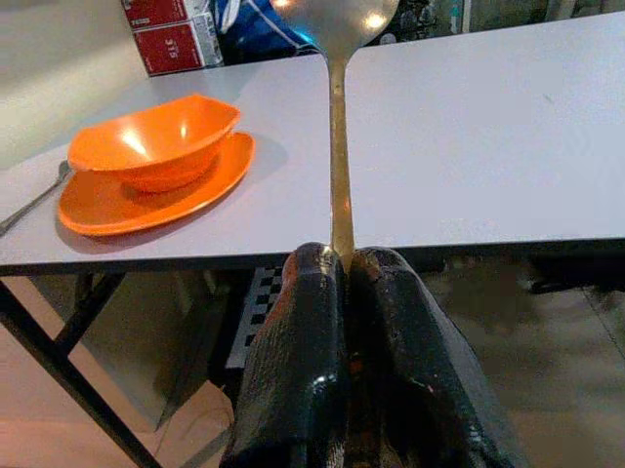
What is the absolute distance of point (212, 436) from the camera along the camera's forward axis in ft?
2.968

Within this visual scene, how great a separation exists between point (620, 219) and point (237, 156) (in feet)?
1.143

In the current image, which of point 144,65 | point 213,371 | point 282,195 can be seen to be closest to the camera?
point 282,195

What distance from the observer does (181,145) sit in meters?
0.476

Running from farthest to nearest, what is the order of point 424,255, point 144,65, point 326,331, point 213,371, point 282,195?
point 144,65
point 213,371
point 282,195
point 424,255
point 326,331

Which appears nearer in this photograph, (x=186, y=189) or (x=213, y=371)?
(x=186, y=189)

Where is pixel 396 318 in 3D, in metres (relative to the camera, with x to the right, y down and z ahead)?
(0.014, 0.015, 0.065)

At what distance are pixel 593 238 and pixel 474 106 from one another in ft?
0.846

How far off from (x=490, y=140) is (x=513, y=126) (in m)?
0.040

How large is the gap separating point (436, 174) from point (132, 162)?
34.0 cm

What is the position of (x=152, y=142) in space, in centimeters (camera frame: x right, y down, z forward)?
(-19.4, -10.5, 47.6)

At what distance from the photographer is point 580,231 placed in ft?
0.861

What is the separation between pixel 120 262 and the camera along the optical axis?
338mm

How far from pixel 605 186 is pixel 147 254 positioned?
0.368 m

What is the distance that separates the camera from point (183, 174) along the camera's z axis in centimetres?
39.1

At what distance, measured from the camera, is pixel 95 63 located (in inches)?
32.69

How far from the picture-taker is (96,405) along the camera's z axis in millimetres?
677

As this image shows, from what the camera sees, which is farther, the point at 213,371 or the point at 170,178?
the point at 213,371

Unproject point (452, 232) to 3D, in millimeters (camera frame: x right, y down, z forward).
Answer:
(102, 2, 287)

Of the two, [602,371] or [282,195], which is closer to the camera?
[282,195]

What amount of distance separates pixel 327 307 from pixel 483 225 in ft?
0.826

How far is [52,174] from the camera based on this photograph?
52.6cm

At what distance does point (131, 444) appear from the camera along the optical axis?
73.7cm
